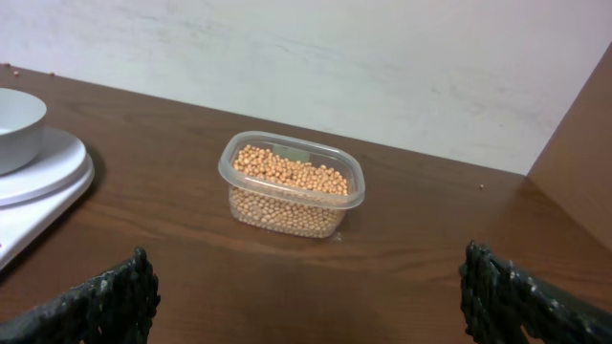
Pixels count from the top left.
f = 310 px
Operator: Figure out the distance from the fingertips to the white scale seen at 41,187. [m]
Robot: 0.296 metres.
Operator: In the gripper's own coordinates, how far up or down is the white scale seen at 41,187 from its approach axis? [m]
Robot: Down by 0.057 metres.
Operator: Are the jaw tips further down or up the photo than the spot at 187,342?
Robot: Up.
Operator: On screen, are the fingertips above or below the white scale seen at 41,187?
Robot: Below.
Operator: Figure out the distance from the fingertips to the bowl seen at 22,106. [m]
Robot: 0.358 metres.
